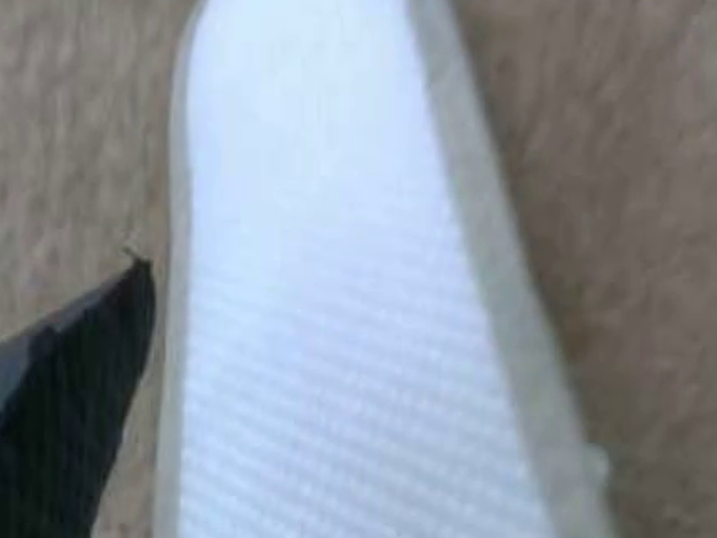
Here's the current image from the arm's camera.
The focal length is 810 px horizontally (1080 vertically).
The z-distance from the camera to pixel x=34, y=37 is 10.5 inches.
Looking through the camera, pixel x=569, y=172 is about 7.1 inches away.
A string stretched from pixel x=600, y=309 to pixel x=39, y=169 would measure 6.5 inches.
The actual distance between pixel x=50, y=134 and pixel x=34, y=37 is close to 1.3 inches.
